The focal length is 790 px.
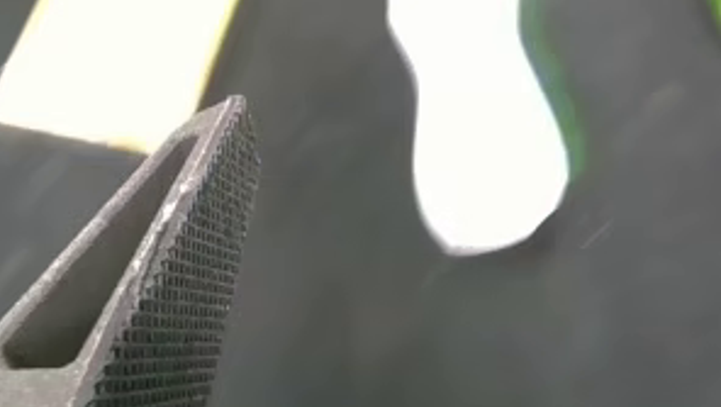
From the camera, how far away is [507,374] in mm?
303

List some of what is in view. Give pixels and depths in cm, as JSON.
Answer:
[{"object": "bottle", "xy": [476, 118], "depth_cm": 30.2}]

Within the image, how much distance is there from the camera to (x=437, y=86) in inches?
12.12

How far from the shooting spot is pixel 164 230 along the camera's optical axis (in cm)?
9.8

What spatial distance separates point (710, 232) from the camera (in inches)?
13.08

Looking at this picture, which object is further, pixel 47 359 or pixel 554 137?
pixel 554 137

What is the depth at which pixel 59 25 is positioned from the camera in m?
0.312

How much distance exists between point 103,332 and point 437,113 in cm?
23.2

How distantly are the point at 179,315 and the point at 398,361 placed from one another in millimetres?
209

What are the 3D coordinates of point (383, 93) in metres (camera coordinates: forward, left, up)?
(0.337, -0.011, 0.047)

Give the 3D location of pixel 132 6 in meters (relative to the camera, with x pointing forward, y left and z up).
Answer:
(0.319, 0.087, 0.078)

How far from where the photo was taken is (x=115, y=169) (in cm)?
31.4

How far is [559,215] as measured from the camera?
1.073ft

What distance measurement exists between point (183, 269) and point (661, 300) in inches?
10.48

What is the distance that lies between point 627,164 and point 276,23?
16.6 centimetres

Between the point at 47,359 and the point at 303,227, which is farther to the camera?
the point at 303,227

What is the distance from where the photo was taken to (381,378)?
0.975ft

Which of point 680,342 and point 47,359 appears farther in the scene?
point 680,342
